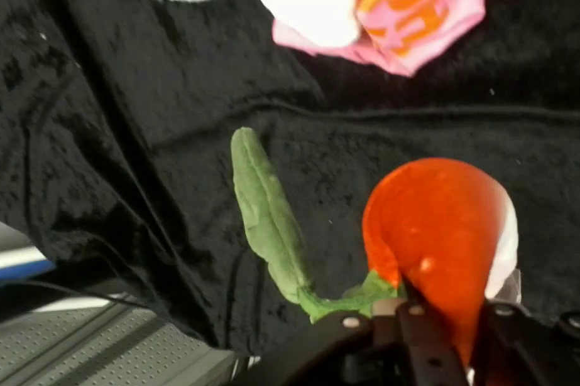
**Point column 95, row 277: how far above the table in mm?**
Approx. 61 mm

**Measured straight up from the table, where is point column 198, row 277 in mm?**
Approx. 0 mm

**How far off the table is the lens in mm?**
Approx. 341 mm

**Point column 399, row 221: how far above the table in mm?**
Approx. 195 mm

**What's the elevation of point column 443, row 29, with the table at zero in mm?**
Approx. 31 mm

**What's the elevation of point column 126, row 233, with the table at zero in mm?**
Approx. 19 mm

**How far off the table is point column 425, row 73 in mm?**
Approx. 0 mm

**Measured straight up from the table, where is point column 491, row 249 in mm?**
Approx. 195 mm

